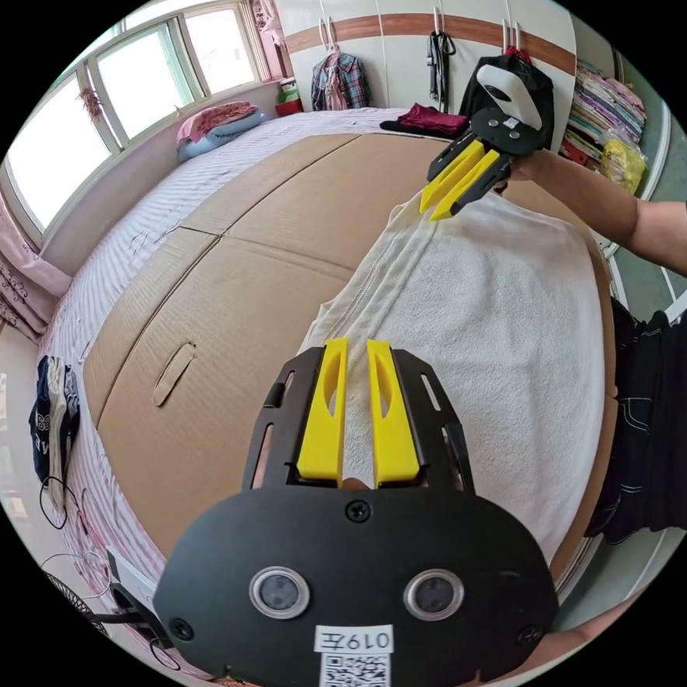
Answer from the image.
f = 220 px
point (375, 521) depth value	45mm
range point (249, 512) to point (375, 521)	34mm
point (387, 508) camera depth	47mm
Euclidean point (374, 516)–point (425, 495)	15mm
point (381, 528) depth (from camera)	43mm
